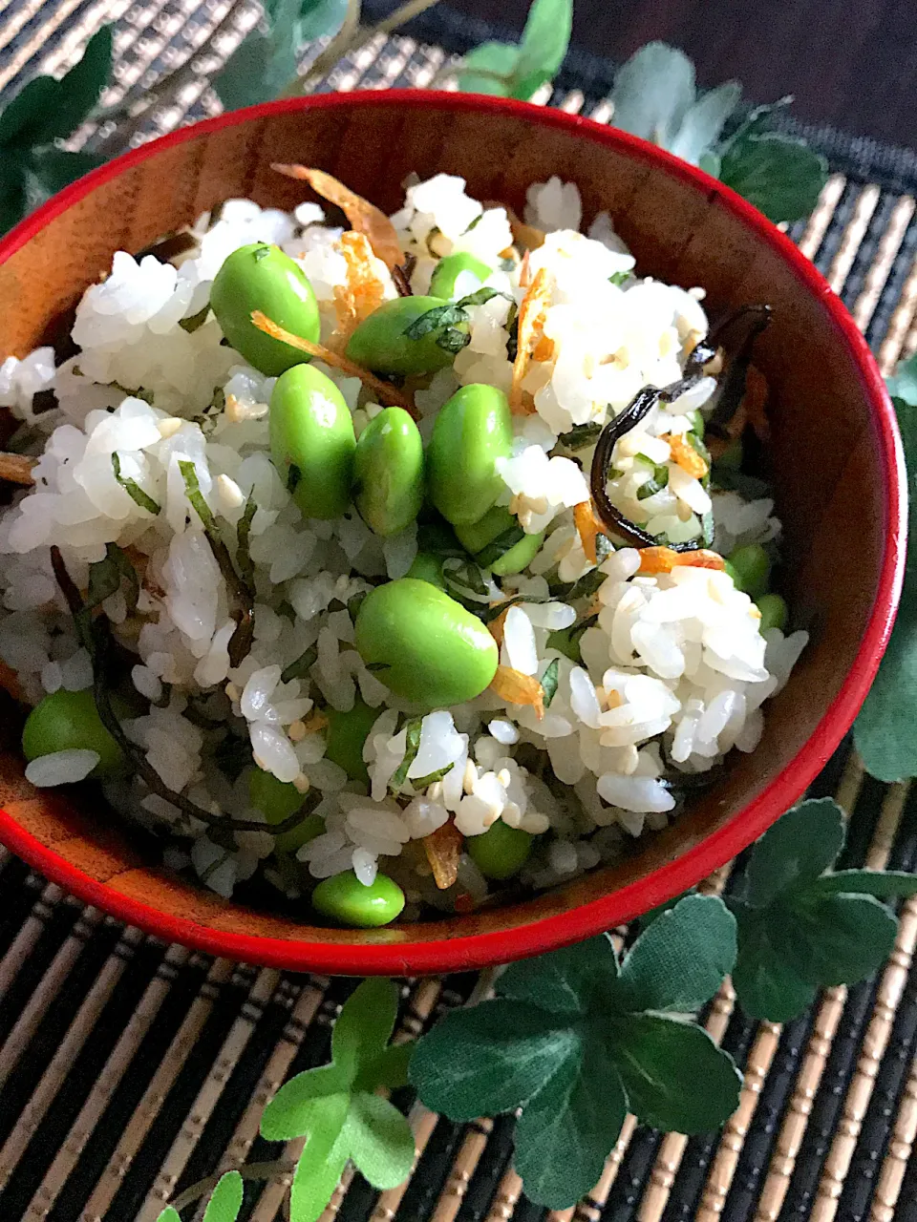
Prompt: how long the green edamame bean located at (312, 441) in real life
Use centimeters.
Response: around 1.5 centimeters

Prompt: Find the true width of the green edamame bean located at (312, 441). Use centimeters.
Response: 0.8 centimeters

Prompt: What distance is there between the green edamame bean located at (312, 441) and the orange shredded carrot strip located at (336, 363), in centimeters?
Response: 1.4 centimeters or so.

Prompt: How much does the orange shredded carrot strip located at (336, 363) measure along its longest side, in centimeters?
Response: Approximately 1.9 centimeters.

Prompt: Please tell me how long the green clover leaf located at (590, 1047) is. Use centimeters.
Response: 3.3 centimeters end to end.

